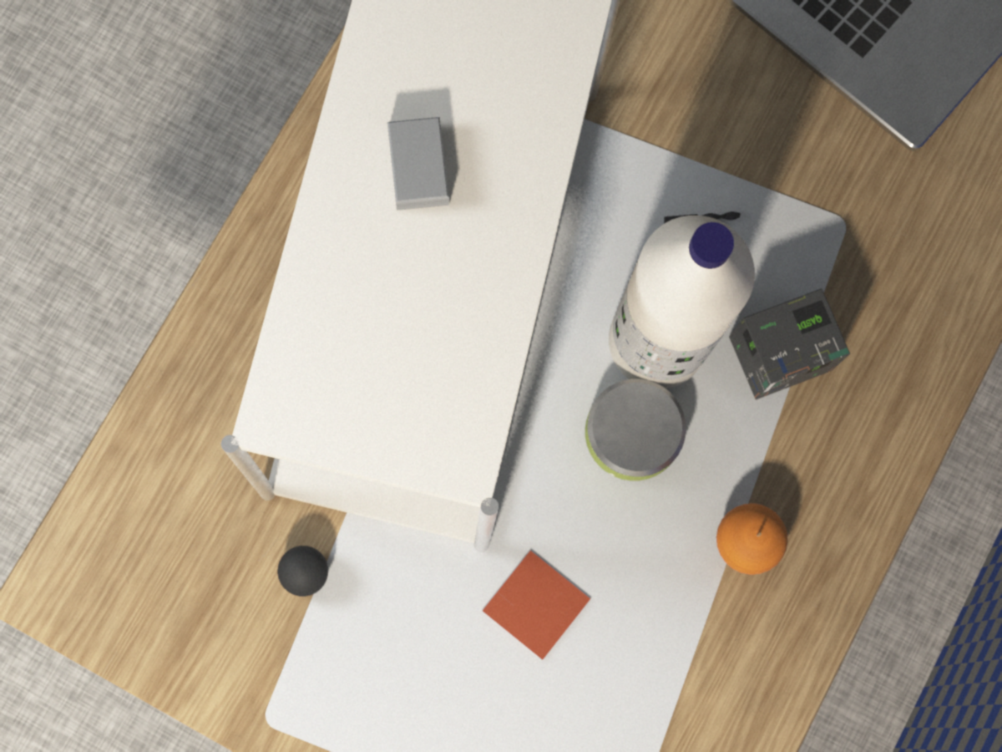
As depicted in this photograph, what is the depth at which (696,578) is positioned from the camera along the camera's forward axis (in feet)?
4.756

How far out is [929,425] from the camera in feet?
4.872

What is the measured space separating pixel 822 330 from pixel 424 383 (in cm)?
39.3

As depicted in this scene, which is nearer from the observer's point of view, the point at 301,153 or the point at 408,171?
the point at 408,171

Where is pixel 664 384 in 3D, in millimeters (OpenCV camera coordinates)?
(142, 8, 1463)

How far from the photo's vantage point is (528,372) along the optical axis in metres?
1.481

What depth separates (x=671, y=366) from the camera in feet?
4.552

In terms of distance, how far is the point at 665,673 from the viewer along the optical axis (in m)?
1.432

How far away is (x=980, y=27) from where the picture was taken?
155.0 centimetres

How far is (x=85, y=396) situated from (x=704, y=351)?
106.0 centimetres

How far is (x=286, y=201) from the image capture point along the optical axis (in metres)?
1.506

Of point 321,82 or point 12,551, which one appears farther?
point 12,551

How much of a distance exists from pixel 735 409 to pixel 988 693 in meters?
0.582

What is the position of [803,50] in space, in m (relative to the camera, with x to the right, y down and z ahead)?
(0.277, -0.297, 1.539)

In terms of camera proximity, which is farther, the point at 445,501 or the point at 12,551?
the point at 12,551

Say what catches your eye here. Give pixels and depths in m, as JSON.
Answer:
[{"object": "box", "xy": [788, 343], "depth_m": 1.419}, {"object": "ball", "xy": [302, 571], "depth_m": 1.397}]

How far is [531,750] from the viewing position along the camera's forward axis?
141.6 cm
